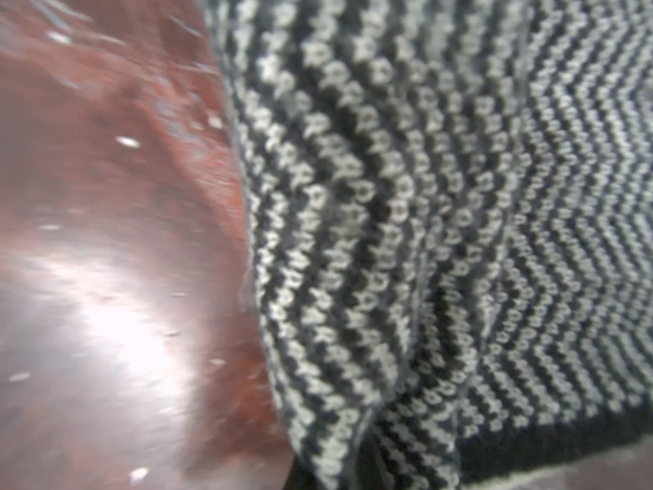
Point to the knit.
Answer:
(505,211)

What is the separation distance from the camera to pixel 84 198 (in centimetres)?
8.4

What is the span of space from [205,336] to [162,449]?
0.121 feet

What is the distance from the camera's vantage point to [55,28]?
0.263ft

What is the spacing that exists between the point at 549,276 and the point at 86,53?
16.0cm

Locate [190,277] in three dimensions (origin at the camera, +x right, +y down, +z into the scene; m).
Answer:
(-0.043, 0.010, 0.091)

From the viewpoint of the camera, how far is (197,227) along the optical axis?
0.296 ft

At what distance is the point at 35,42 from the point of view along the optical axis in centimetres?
7.9

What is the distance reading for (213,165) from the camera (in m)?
0.090

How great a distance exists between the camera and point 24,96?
0.080 m

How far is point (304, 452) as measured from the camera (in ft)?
0.203

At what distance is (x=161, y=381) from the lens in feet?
0.297

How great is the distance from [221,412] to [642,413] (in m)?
0.156

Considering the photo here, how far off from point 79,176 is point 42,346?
0.157 ft

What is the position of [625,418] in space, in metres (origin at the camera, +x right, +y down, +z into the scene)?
(0.112, 0.061, 0.102)
